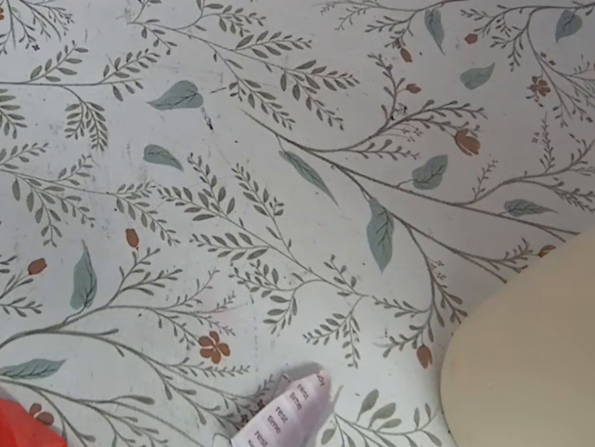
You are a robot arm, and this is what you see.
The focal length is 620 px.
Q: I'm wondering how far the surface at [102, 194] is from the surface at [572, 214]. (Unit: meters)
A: 0.273 metres
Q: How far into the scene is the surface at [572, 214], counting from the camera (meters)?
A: 0.423 metres
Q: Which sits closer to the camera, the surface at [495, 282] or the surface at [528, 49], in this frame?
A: the surface at [495, 282]
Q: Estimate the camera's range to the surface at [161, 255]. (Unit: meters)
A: 0.310 metres
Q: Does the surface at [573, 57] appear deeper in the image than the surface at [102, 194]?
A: yes
